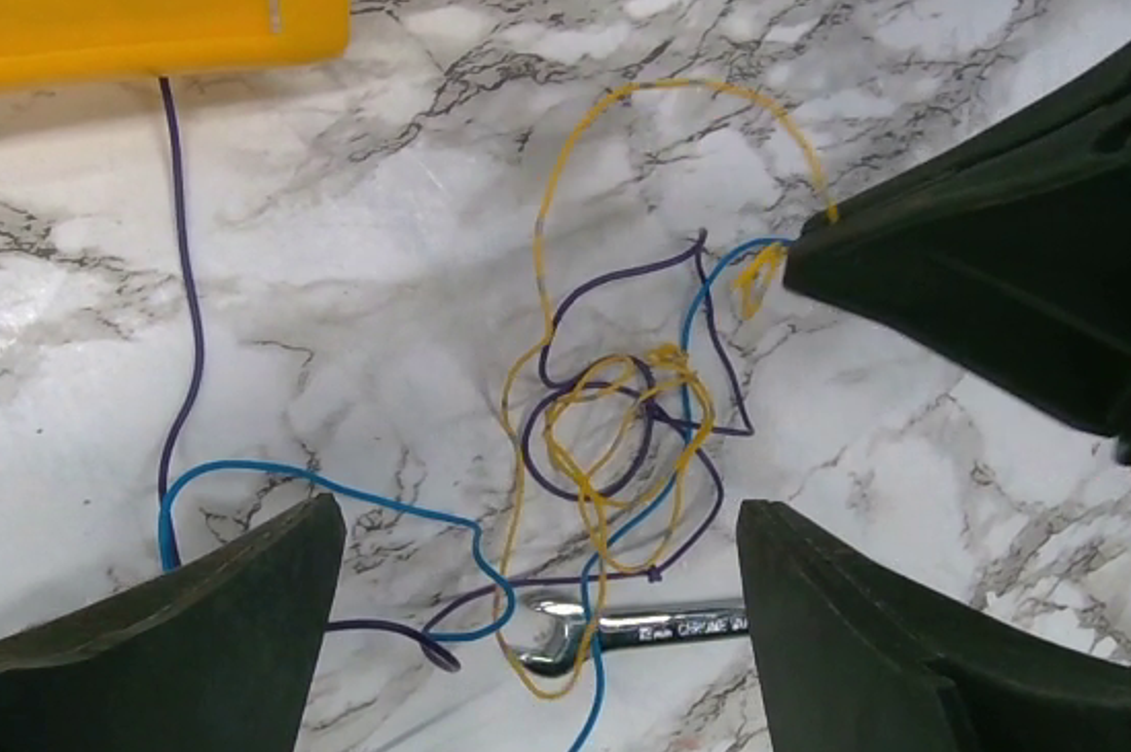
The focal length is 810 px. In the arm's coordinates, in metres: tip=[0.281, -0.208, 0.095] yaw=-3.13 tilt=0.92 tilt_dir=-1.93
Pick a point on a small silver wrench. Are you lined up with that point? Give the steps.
Small silver wrench: pixel (685, 621)
Spot straight below the gripper: (432, 478)
Gap right in the picture: about 0.081 m
Gap up in the picture: about -0.050 m
Picture right, in the arm's axes = (cos(yaw), sin(yaw)) = (cos(-3.13), sin(-3.13)) = (-1.000, -0.012)
Picture up, in the arm's axes = (-sin(yaw), cos(yaw)) = (0.012, -1.000)
Move = gap right * picture right + gap up * picture up = 0.081 * (-1.000, -0.012) + (-0.050) * (0.012, -1.000) = (-0.082, 0.049) m
Target = tip + move = (0.281, -0.208) + (-0.082, 0.049) = (0.199, -0.159) m
Distance to move = sqrt((-0.082)^2 + 0.049^2) = 0.096 m
Lined up (within 0.02 m)? 0.096 >= 0.02, so no
